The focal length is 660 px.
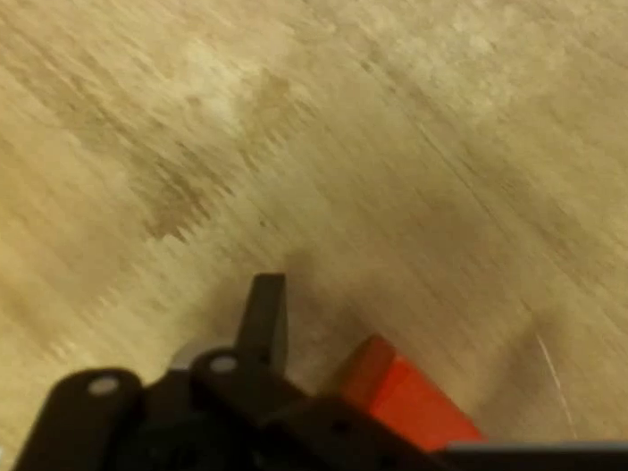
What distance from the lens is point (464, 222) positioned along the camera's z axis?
7.65 inches

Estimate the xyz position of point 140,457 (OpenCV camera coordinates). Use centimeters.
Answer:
(-2.8, 3.7, 10.9)

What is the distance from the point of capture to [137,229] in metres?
0.191

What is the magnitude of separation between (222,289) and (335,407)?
0.103 meters

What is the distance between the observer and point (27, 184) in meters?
0.191

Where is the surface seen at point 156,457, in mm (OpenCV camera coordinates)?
(-27, 38, 112)

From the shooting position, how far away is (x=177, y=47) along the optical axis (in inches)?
7.53

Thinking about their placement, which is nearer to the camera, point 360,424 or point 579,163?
point 360,424

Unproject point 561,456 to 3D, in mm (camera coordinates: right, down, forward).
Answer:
(36, 32, 93)

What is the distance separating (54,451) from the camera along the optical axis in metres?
0.092

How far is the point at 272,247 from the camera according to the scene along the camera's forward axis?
0.633ft

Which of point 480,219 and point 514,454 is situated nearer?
point 514,454

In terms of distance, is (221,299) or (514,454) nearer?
(514,454)

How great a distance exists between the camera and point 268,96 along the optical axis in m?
0.193

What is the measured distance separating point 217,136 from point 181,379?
0.093 metres

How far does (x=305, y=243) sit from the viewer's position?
7.60 inches

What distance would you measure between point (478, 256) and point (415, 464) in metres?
0.120

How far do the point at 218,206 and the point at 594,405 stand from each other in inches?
5.06

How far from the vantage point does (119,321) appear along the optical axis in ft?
0.627

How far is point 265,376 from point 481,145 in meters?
0.114

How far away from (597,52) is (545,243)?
0.198 ft
